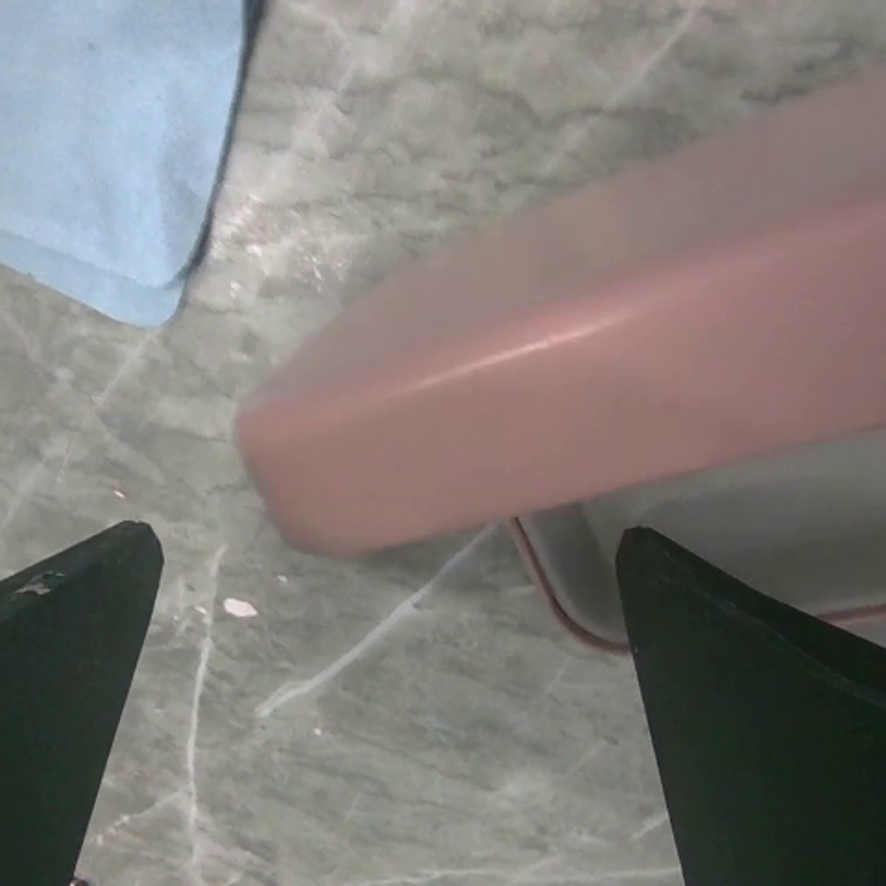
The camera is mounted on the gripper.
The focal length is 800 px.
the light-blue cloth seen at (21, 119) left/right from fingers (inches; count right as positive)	-3
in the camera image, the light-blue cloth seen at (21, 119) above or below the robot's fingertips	above
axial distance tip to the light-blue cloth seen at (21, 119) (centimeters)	6
